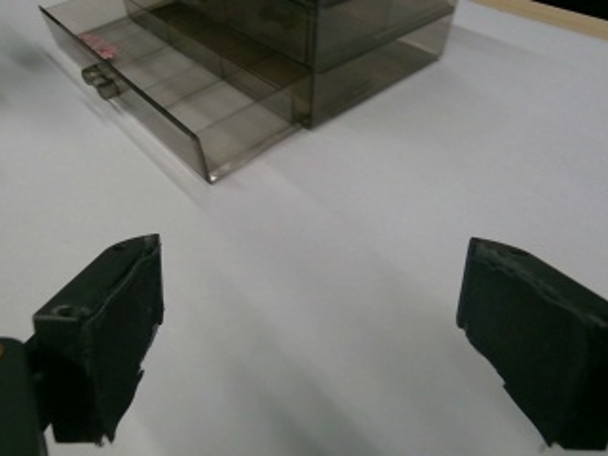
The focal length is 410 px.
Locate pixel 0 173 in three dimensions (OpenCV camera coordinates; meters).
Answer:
(-0.173, -0.031, 0.221)

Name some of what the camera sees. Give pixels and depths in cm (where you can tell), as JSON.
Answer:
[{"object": "white table", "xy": [399, 228], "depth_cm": 19.6}, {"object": "smoky clear drawer box", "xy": [295, 57]}]

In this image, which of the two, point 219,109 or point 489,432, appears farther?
point 219,109

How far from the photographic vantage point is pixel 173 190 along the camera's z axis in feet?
0.695

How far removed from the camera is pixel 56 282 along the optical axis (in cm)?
17.4

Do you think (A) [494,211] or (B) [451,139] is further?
(B) [451,139]

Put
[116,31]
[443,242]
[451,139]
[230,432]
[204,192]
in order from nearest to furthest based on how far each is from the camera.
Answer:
[230,432] → [443,242] → [204,192] → [451,139] → [116,31]

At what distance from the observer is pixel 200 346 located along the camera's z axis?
156 mm

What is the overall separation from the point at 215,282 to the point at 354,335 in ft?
0.202

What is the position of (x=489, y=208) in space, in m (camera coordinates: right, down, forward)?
(0.088, -0.010, 0.206)

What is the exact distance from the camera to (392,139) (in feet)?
0.790

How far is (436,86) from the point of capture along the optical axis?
280 millimetres

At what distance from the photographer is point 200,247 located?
7.37 inches

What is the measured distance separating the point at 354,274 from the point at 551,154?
0.453 ft

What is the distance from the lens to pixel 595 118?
25.6cm

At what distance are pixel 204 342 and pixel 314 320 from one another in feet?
0.144

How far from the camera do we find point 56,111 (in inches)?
10.31

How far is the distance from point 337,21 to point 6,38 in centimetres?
30.5
